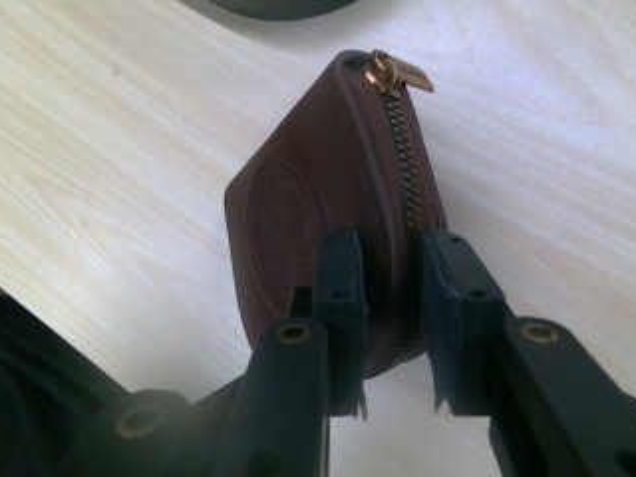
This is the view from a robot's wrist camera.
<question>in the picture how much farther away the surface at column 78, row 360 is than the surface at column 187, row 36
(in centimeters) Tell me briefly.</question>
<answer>About 9.6 cm.</answer>
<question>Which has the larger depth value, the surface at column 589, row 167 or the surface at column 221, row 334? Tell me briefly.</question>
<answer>It would be the surface at column 221, row 334.</answer>
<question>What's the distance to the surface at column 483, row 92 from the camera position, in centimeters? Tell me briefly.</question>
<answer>I'd estimate 16.6 cm.</answer>
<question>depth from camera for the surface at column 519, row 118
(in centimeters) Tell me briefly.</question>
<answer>It's roughly 16.3 cm from the lens.</answer>
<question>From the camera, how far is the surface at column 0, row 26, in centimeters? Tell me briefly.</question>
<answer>Around 24.0 cm.</answer>
